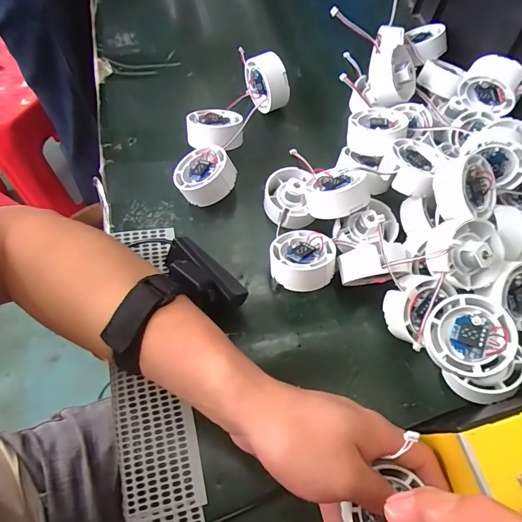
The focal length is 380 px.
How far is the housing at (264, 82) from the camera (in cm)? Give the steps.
Edges: (257, 55), (277, 109)
Real size ≈ 6.1 cm
Size in pixels = √((277 - 257)² + (109 - 55)²) = 58 px
Distance from the camera = focal length · real size / size in pixels = 380 · 6.1 / 58 = 40.0 cm
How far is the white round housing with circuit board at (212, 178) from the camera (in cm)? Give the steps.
Edges: (180, 193), (230, 159)
Real size ≈ 5.6 cm
Size in pixels = √((230 - 180)² + (193 - 159)²) = 60 px
Distance from the camera = focal length · real size / size in pixels = 380 · 5.6 / 60 = 35.5 cm
